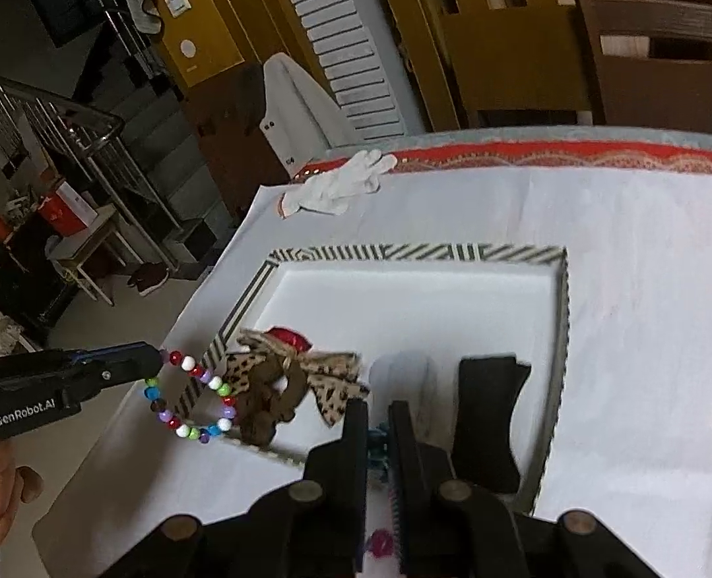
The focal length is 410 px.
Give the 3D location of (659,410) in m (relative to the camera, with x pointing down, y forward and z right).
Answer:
(0.086, 0.222, 0.220)

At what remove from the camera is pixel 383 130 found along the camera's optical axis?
119.1 cm

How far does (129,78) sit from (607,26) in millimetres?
3892

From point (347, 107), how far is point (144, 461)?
1118mm

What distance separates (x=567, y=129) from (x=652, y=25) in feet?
1.45

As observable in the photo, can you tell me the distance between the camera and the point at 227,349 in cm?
41.7

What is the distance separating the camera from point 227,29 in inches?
38.18

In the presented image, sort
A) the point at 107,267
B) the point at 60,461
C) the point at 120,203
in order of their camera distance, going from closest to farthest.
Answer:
the point at 60,461
the point at 120,203
the point at 107,267

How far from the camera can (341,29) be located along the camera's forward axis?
0.97 metres

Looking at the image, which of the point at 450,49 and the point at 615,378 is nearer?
the point at 615,378

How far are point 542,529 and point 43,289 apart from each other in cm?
373.4

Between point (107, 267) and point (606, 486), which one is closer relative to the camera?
point (606, 486)

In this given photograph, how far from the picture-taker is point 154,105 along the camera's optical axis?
282.3 cm

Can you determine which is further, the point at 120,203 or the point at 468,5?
the point at 120,203

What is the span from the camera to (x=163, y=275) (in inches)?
92.01

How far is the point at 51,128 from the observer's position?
2.02 metres

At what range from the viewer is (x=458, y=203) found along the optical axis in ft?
1.55

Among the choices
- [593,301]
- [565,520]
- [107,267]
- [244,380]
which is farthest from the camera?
[107,267]

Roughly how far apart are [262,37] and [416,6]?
0.45 metres

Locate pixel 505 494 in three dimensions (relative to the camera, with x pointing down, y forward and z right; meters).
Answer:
(0.128, 0.216, 0.093)

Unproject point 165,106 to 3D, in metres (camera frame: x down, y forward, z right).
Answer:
(-1.541, 2.875, -1.601)

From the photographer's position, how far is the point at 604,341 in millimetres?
280

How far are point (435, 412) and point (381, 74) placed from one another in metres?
1.04
